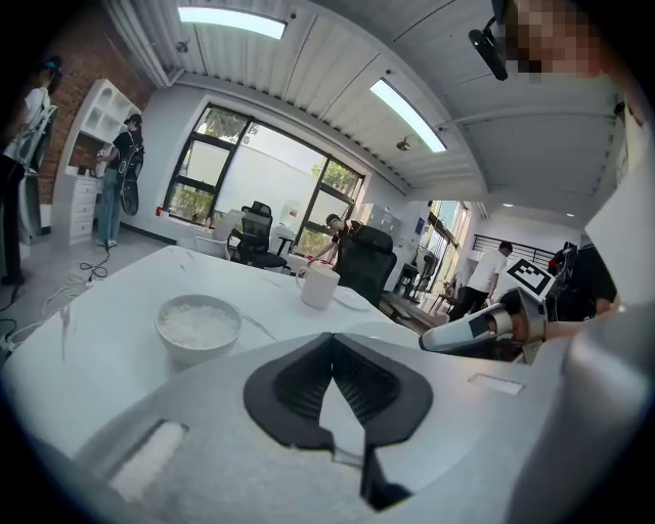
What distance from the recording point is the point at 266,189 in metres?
2.60

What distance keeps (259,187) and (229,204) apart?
60.9cm

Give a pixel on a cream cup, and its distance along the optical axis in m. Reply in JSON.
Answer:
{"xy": [319, 287], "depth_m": 0.374}

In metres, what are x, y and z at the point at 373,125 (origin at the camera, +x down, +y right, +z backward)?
(-2.154, 0.708, -2.003)

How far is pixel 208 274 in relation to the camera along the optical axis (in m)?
0.32

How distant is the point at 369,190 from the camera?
122.33 inches

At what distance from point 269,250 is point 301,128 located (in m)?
2.23

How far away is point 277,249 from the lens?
7.248 feet

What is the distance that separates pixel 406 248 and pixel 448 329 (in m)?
4.32

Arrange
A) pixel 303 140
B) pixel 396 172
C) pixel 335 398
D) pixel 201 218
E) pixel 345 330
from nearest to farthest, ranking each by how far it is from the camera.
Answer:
pixel 335 398 → pixel 345 330 → pixel 201 218 → pixel 303 140 → pixel 396 172

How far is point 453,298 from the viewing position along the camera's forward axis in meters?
2.40

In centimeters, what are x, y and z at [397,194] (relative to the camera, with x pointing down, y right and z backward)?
(-153.7, 165.8, -343.1)

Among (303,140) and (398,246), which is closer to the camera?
(303,140)

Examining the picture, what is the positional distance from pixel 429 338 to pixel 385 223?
307.0 cm

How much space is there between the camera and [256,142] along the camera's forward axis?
7.548ft

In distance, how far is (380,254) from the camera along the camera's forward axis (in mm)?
1254

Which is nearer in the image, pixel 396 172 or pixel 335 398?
pixel 335 398

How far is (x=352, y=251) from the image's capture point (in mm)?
1255
